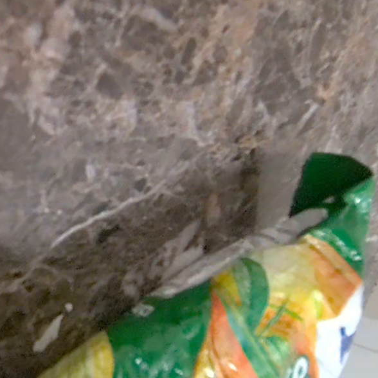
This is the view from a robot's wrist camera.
### hey which is further back, the marble table @ <10, 60> or the green-yellow packet @ <231, 359>
The green-yellow packet.

### I'd like the distance from the camera to pixel <275, 286>. In mm, please. Roughly is fine.
122 mm.

### Can you tell how far pixel <97, 289> is from the camera, in mm? Roughly is fine.
117 mm.

### How much farther from the viewer is pixel <180, 63> than pixel <35, 51>, in mm? Roughly is fine.
31 mm.

